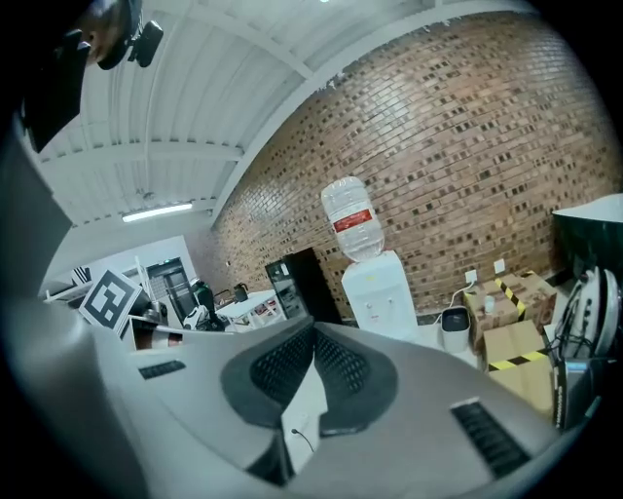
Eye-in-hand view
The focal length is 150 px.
farther from viewpoint point (267, 187) vs the dispenser at (382, 293) ... Point (267, 187)
real distance point (254, 129) to point (408, 208) ... 2.1m
depth order point (254, 129) vs point (435, 148) - farther ... Point (254, 129)
camera-nearest of point (423, 241) and point (273, 226) ... Point (423, 241)
viewer distance to point (258, 251) ... 2.1m
measured depth of point (408, 208) ... 0.9m
